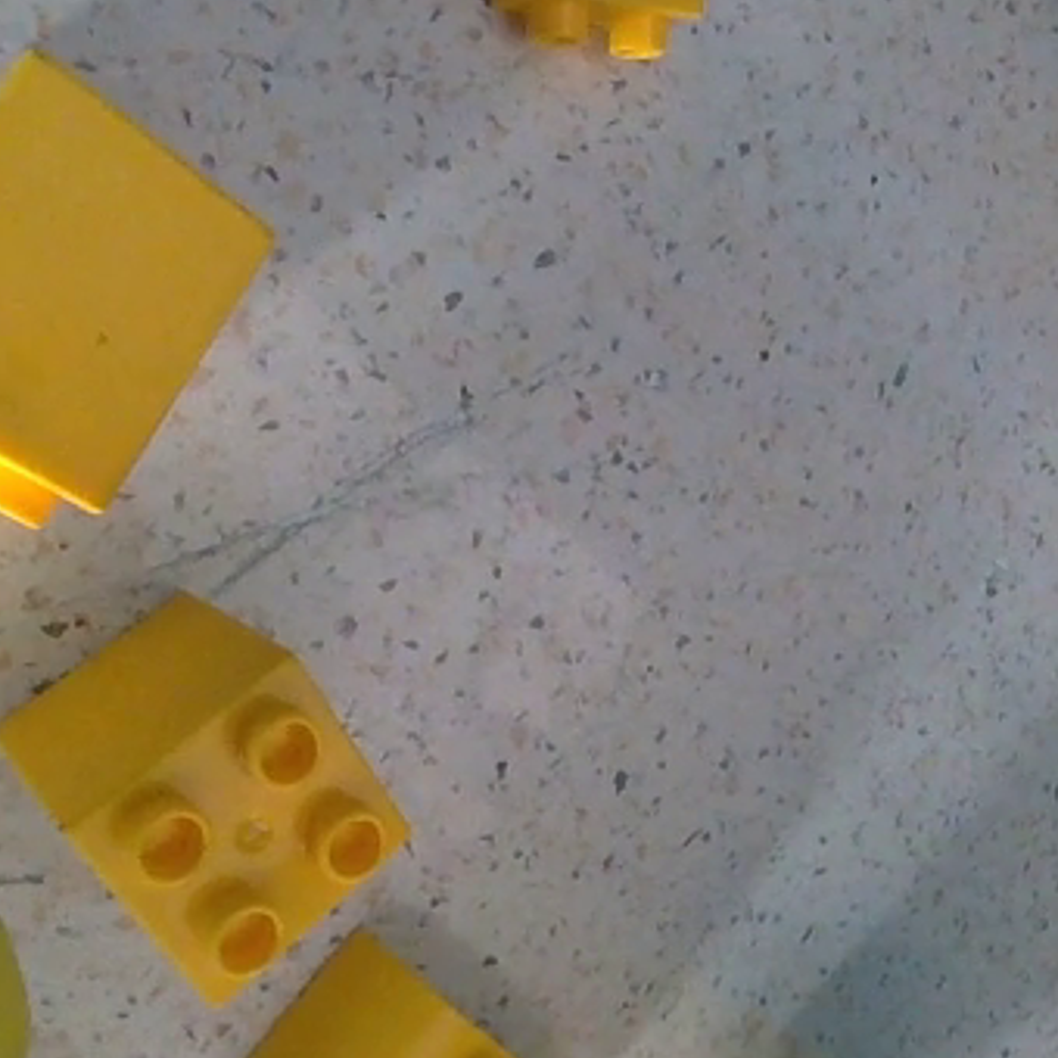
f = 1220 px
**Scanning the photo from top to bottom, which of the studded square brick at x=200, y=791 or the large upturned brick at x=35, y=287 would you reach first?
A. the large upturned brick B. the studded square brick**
A

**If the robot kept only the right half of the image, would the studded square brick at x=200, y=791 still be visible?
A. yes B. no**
B

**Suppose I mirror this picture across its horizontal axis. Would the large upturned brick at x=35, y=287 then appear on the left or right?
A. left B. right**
A

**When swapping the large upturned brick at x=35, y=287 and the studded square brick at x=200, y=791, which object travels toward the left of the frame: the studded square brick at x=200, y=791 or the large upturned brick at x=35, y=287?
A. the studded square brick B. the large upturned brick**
A

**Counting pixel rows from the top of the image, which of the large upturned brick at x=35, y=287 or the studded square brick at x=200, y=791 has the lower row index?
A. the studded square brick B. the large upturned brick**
B

